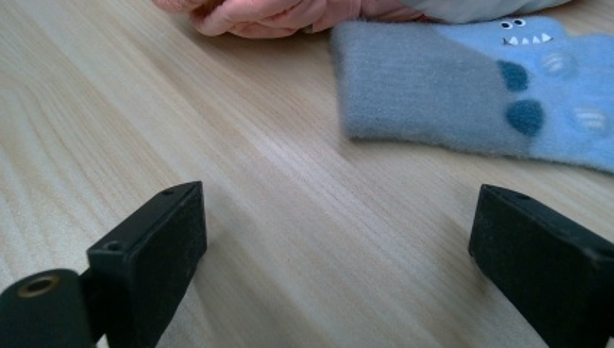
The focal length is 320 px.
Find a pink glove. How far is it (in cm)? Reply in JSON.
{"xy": [252, 18], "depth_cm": 10.6}
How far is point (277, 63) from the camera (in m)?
0.139
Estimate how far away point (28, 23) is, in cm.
15.5
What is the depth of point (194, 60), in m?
0.141
